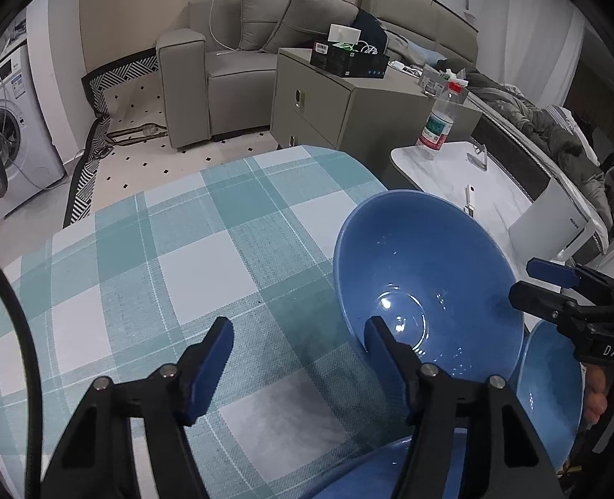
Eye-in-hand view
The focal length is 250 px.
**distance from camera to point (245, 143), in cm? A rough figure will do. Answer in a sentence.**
The depth is 106 cm.

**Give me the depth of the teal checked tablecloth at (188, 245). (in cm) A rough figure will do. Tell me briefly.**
Somewhere near 23 cm.

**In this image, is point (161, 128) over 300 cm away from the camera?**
No.

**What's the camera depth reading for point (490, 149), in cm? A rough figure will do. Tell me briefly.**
Maybe 105 cm.

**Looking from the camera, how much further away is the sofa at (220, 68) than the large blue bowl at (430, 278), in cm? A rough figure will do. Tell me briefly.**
About 60 cm.

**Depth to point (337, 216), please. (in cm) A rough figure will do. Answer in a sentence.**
Point (337, 216) sits about 28 cm away.

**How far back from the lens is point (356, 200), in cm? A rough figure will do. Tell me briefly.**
Close to 30 cm.

